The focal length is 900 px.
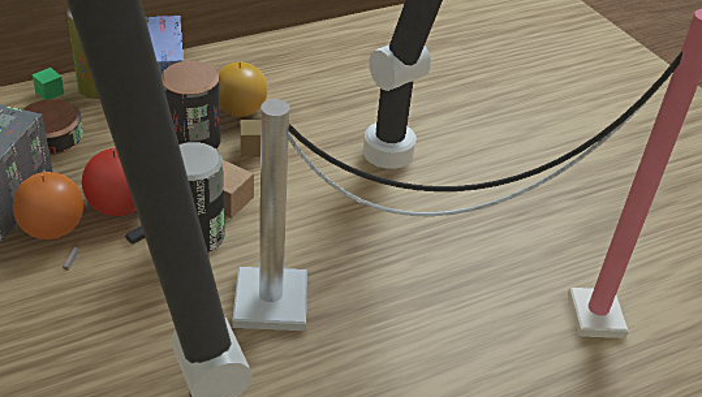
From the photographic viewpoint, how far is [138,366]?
0.915 meters

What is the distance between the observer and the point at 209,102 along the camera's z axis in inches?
44.25

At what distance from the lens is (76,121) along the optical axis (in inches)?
45.71

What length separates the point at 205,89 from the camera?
1109 millimetres

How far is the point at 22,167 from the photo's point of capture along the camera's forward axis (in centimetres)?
104.0

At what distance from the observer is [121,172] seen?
103.3 centimetres

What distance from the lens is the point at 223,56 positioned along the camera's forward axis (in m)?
1.364

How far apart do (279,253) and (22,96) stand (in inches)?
21.50

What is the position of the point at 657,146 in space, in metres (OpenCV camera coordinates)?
(0.282, -0.048, 0.848)

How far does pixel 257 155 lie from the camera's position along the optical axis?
1184mm

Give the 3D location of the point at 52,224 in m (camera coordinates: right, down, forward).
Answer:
(-0.340, 0.030, 1.001)

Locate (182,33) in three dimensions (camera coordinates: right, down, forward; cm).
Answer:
(-32.9, -32.4, 173.0)

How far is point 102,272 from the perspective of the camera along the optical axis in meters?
1.008
